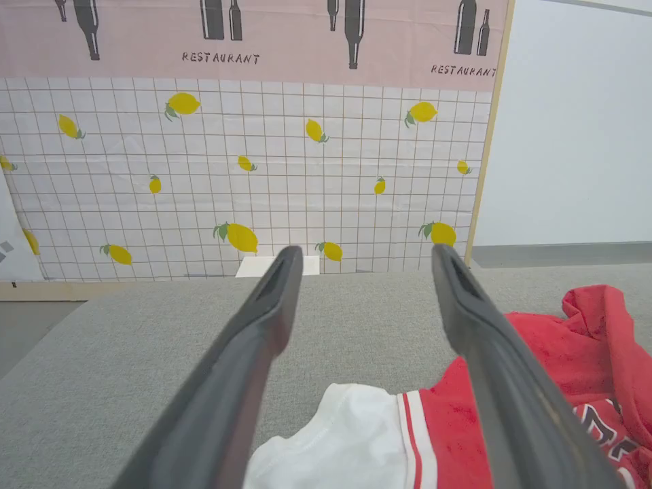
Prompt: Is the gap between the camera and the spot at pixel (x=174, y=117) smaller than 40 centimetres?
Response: no

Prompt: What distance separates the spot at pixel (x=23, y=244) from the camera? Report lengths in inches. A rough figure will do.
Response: 35 inches or so.

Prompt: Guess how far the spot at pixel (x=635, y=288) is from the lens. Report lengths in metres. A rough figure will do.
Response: Maybe 0.41 metres.

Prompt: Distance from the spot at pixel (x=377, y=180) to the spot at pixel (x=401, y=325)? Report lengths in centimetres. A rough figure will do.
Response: roughly 56 centimetres

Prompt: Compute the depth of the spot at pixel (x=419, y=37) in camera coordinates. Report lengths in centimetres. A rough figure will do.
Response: 70 centimetres.

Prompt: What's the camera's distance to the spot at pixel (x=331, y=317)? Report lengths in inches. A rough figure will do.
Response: Estimated at 14 inches.

